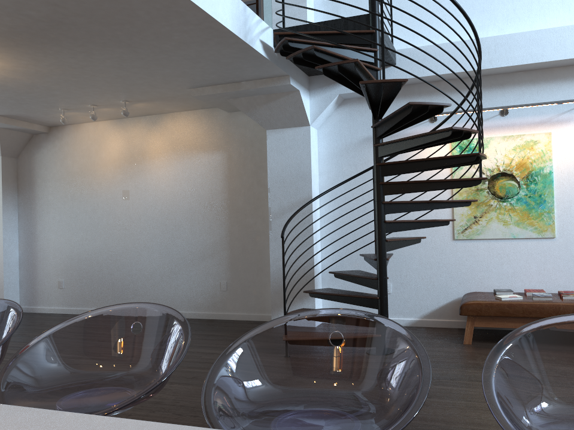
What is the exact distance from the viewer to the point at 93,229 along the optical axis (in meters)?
8.25

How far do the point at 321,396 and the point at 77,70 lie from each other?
5.30 meters

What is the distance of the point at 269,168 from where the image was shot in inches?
272

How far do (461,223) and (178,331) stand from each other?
5.37 meters

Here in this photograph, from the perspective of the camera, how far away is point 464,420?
131 inches

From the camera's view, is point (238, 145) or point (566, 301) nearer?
point (566, 301)

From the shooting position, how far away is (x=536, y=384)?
121 cm

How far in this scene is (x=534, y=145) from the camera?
6075 millimetres

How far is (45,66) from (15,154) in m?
3.82

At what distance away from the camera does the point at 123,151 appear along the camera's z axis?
8.07m

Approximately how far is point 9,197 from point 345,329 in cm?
863

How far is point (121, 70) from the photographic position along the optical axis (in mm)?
5701

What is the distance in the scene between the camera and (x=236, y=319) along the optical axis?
7.35 metres

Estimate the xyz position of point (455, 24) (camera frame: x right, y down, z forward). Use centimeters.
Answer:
(203, -230, 641)

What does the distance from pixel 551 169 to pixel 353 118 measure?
241cm

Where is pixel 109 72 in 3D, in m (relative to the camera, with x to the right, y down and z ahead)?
(-1.93, -1.54, 5.78)

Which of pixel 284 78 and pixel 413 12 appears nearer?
pixel 284 78

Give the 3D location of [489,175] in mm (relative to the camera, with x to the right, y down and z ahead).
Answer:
(2381, -465, 6240)

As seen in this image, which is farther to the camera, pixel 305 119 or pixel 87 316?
pixel 305 119

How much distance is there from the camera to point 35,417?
3.61 feet

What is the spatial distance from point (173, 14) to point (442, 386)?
361 centimetres

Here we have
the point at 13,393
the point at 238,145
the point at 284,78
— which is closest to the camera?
the point at 13,393

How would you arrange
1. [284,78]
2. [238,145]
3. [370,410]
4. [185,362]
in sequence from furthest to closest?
[238,145], [284,78], [185,362], [370,410]
